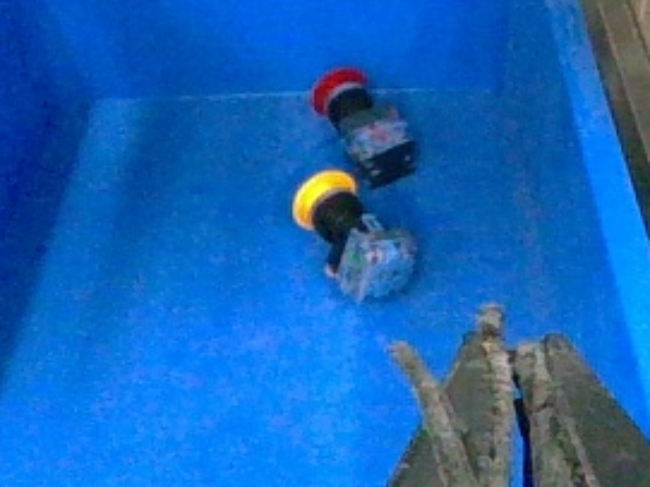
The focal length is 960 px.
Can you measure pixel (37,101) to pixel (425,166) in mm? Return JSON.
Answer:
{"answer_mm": 259}
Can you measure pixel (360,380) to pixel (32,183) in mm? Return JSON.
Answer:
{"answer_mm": 264}
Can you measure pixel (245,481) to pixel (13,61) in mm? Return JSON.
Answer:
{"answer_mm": 313}
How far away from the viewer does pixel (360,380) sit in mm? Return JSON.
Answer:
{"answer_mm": 492}
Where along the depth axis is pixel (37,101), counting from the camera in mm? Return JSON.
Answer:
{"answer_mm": 646}
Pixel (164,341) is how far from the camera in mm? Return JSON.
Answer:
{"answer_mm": 526}
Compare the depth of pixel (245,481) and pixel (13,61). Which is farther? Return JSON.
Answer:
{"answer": "pixel (13,61)"}
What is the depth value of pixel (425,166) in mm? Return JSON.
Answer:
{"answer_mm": 604}
